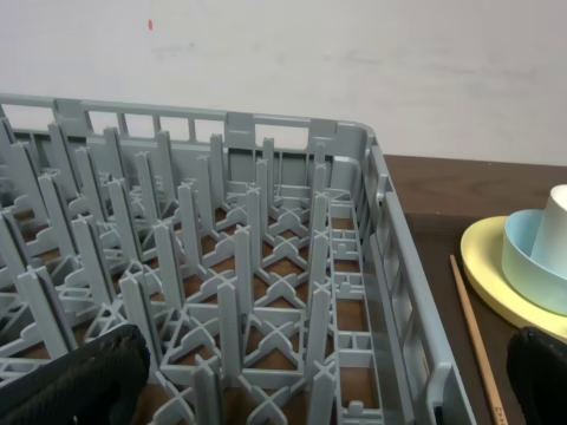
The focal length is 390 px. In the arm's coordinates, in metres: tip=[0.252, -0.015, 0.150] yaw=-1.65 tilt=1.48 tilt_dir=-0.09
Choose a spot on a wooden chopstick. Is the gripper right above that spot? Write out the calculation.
Wooden chopstick: at (490, 387)
Where the gripper would land: below the picture
Offset right in the picture ~ 0.134 m
Offset up in the picture ~ 0.101 m
Picture right, in the arm's axes = (cos(yaw), sin(yaw)) = (cos(-1.65), sin(-1.65)) = (-0.079, -0.997)
Picture up, in the arm's axes = (-sin(yaw), cos(yaw)) = (0.997, -0.079)
Move = offset right * picture right + offset up * picture up = 0.134 * (-0.079, -0.997) + 0.101 * (0.997, -0.079) = (0.090, -0.142) m
Target = tip + move = (0.252, -0.015) + (0.090, -0.142) = (0.342, -0.157) m
Distance to move = sqrt(0.090**2 + (-0.142)**2) = 0.168 m
Lined up (within 0.02 m)? 0.168 >= 0.02, so no
